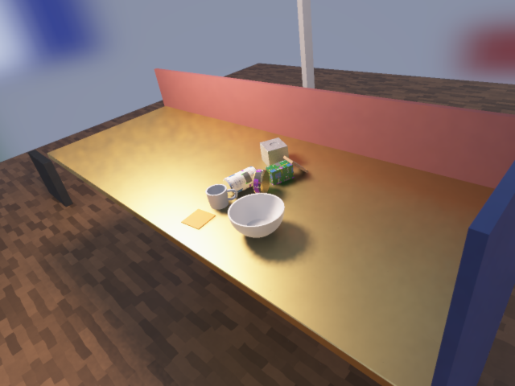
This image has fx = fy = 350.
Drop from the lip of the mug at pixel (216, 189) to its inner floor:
5 cm
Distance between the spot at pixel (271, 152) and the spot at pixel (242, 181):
19 cm
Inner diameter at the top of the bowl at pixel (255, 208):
16 cm
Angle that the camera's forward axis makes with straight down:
58 deg
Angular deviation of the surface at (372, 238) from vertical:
90 deg
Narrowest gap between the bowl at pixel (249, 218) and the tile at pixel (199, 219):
10 cm
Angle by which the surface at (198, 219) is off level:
0 deg
